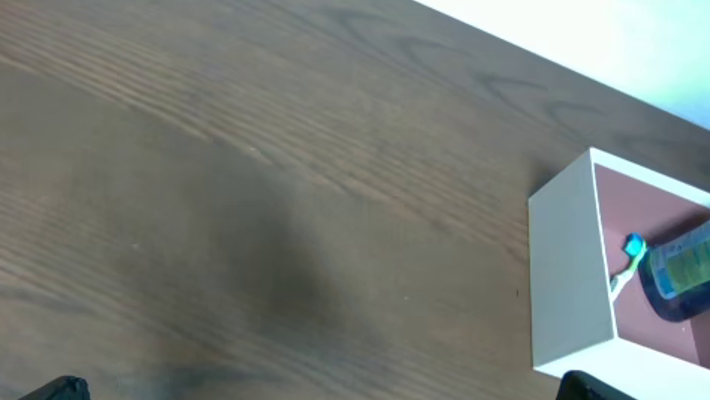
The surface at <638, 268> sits 0.530 m from the camera.
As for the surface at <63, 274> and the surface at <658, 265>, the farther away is the surface at <658, 265>.
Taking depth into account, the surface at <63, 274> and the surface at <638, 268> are 0.544 m apart.
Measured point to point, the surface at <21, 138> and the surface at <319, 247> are 0.259 m apart.
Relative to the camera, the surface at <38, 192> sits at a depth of 0.354 m.
